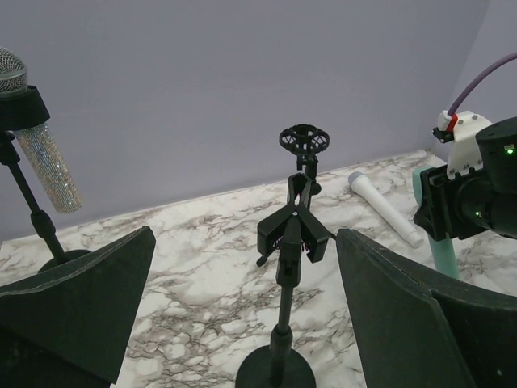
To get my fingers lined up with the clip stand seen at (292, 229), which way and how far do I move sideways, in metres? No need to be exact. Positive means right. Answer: +0.03
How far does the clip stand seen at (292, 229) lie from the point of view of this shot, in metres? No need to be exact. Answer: 0.23
